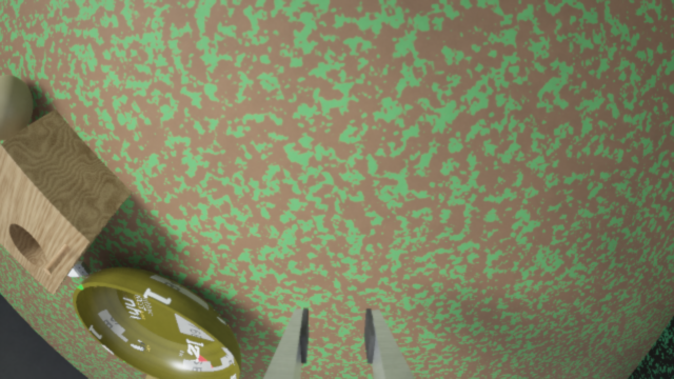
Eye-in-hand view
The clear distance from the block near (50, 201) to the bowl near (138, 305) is 11 millimetres.
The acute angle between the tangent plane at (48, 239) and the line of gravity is 90 deg.
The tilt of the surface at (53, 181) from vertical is 0 deg.
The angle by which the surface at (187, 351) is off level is 35 deg.
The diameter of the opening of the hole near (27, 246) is 37 millimetres.
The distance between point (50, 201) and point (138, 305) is 140 millimetres.
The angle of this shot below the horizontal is 57 deg.
